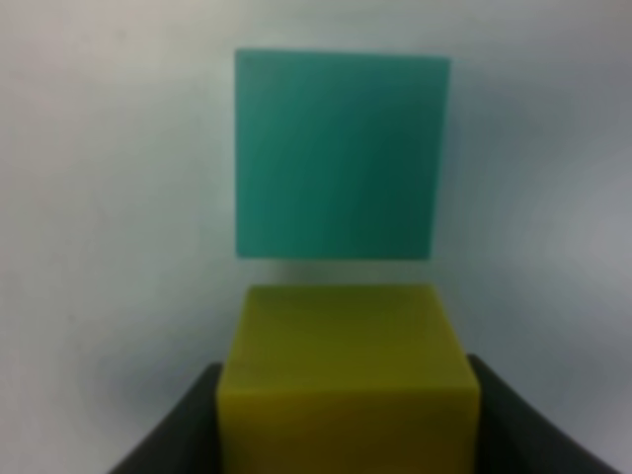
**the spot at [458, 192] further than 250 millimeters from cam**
nope

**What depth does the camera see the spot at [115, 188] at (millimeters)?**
148 millimeters

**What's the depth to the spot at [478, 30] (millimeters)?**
145 millimeters

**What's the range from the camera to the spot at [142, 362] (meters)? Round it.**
0.16 meters

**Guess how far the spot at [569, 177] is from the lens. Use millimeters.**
158 millimeters

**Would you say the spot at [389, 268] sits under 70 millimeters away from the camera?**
nope

